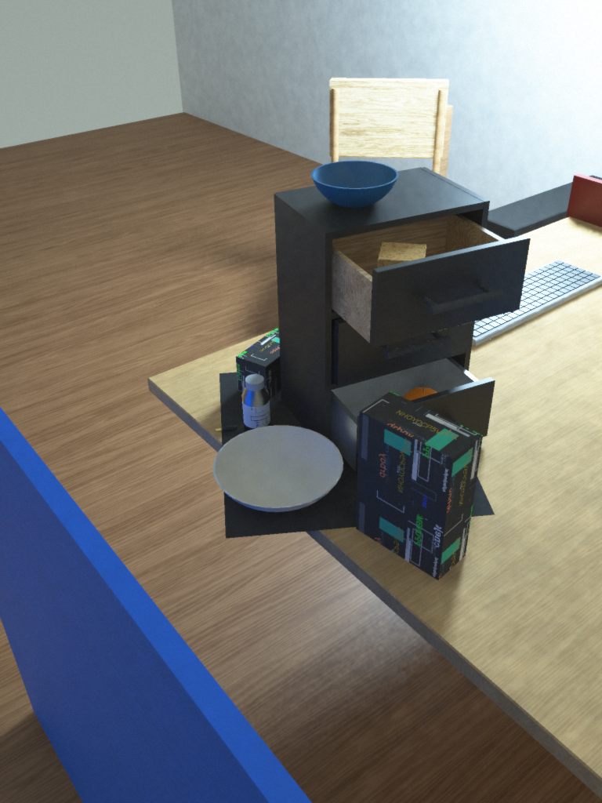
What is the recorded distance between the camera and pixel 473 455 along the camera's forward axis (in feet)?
3.060

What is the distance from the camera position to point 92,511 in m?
2.163

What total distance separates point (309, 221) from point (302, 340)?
206 millimetres

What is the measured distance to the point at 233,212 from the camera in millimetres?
4029

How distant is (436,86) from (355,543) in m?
2.152

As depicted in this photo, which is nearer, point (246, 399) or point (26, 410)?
point (246, 399)

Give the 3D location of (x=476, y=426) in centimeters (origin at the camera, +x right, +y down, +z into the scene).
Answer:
(27.8, 3.9, 122.3)

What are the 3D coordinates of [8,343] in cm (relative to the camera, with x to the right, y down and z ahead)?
(-111.6, -22.3, 295.0)

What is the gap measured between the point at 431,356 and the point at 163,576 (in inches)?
41.99

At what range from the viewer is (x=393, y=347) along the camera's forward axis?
116.1 centimetres

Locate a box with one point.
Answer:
(416,482)

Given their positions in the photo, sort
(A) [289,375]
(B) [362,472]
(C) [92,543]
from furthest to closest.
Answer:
(A) [289,375] → (B) [362,472] → (C) [92,543]

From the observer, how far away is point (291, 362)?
1.264m

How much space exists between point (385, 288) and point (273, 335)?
1.527ft

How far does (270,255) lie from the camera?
3.579 metres

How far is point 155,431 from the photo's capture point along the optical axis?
2467 mm

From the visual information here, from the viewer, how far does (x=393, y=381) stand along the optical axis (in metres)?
1.339

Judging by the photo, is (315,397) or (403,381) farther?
(403,381)
